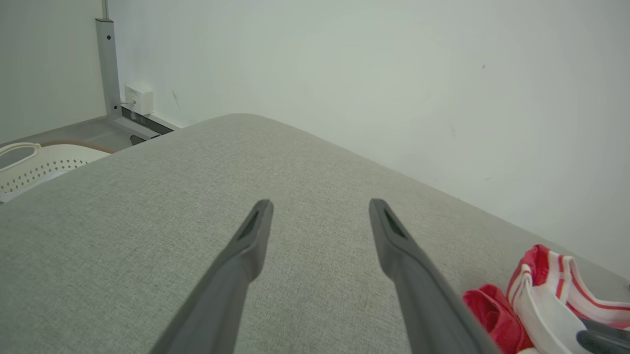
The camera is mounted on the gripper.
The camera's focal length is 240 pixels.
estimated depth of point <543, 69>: 0.540 m
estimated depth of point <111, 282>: 0.167 m
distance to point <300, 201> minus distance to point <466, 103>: -0.329 m
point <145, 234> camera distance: 0.202 m
